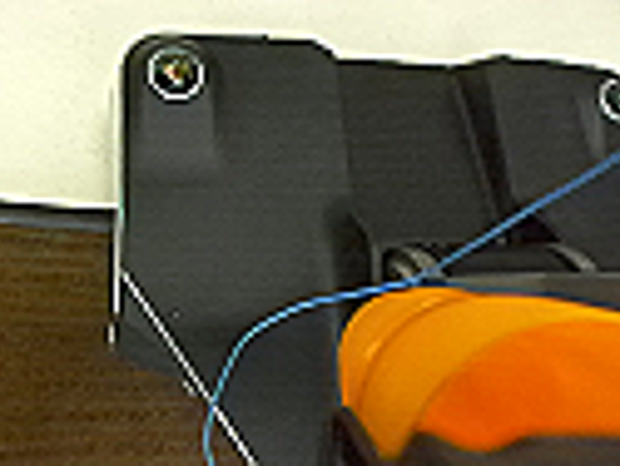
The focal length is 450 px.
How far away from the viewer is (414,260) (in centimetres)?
37.3

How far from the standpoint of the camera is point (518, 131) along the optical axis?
551 millimetres

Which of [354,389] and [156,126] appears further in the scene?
[156,126]

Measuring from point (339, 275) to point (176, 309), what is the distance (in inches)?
5.95

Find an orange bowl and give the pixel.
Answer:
[518,374]

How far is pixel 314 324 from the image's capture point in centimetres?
40.1

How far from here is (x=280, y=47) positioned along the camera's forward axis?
0.478 metres

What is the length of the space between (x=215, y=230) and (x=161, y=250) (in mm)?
52

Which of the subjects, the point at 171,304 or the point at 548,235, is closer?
the point at 171,304

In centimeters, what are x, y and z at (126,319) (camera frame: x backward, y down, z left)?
(-38.3, 7.6, 16.1)

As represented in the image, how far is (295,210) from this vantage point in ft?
1.431

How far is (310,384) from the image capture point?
38.8 cm

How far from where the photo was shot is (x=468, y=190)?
0.556 m

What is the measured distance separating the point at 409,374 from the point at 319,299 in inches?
9.85

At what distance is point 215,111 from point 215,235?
0.422 feet

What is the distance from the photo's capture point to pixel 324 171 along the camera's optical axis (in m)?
0.456

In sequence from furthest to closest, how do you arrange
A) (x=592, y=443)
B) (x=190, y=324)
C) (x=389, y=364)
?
(x=190, y=324) → (x=389, y=364) → (x=592, y=443)

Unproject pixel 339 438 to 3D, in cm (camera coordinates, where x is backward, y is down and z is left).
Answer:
(-16.0, 7.3, -1.0)
